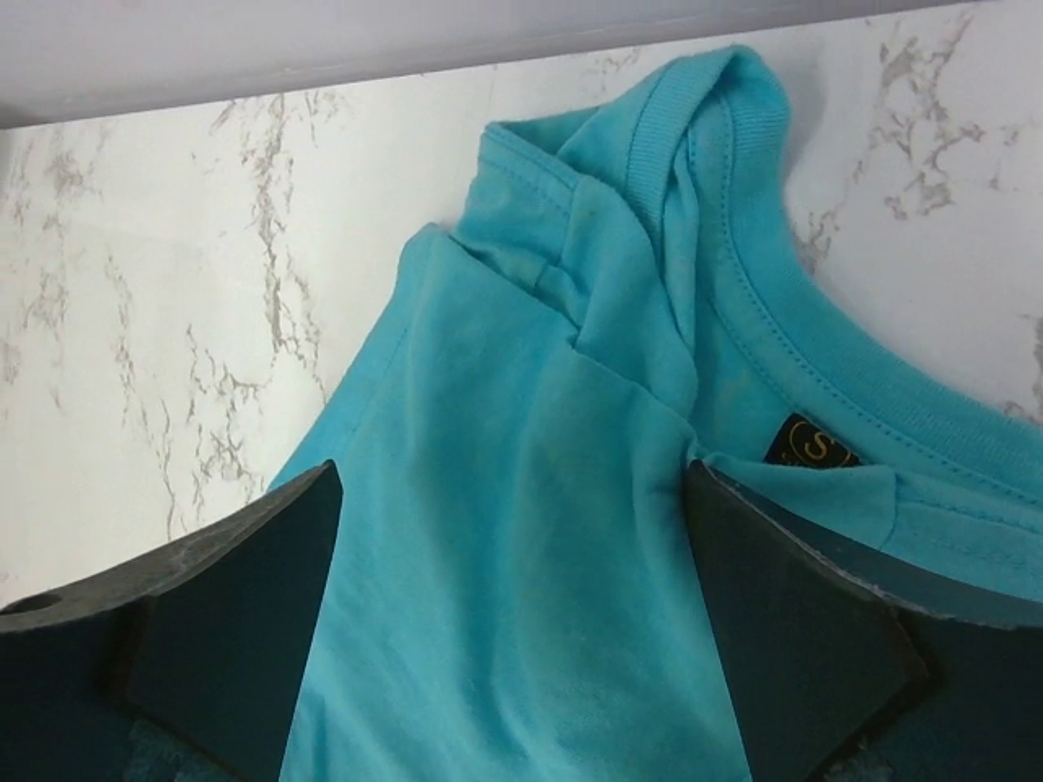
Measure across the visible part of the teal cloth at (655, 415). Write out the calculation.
Real span ~ 18.1 cm
Endpoints: (321, 415), (998, 415)
Span in pixels = 998 - 321 = 677 px
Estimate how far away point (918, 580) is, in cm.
8.1
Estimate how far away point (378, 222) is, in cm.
21.6
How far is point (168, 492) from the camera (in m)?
0.255
